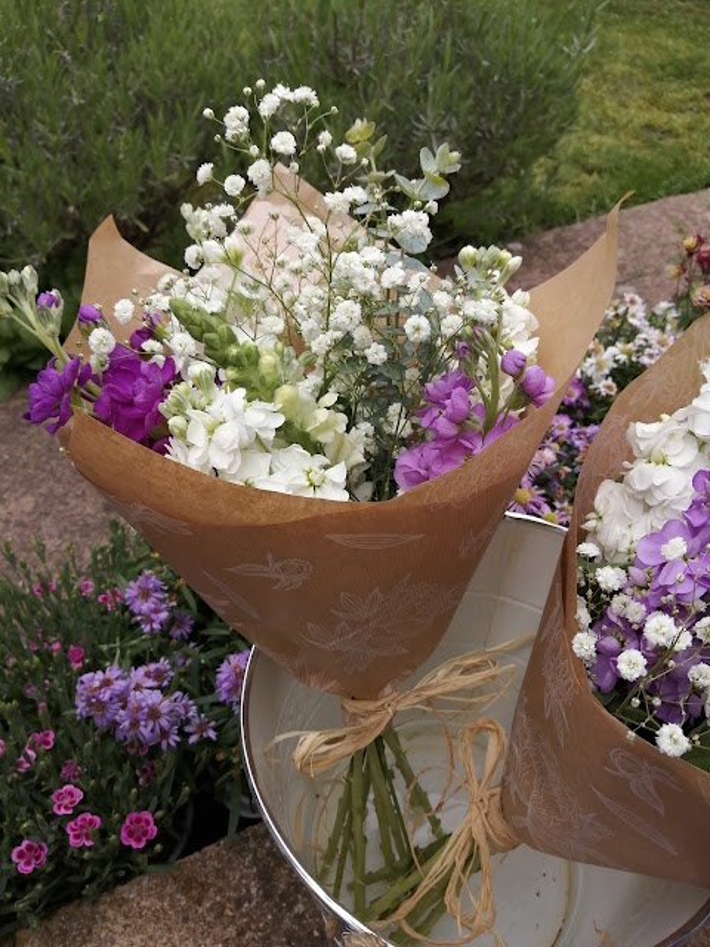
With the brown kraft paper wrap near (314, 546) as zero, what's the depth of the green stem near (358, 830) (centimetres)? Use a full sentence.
From the camera, the green stem near (358, 830) is more distant than the brown kraft paper wrap near (314, 546) by 20.5 cm.
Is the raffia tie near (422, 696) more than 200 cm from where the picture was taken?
No
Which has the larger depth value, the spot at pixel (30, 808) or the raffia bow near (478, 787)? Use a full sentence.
Between the spot at pixel (30, 808) and the raffia bow near (478, 787), the object deeper in the scene is the spot at pixel (30, 808).
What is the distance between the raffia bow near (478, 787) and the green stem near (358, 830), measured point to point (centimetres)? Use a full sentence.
Going straight from the raffia bow near (478, 787) to the green stem near (358, 830) covers 8.6 cm.
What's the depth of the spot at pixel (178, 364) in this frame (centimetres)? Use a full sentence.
Relative to the camera, the spot at pixel (178, 364) sits at a depth of 83.6 cm.
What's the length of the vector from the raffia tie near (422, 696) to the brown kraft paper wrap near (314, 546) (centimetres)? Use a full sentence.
The distance of the raffia tie near (422, 696) from the brown kraft paper wrap near (314, 546) is about 21.9 cm.
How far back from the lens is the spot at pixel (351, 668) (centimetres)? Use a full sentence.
The picture puts the spot at pixel (351, 668) at a depth of 90.6 cm.
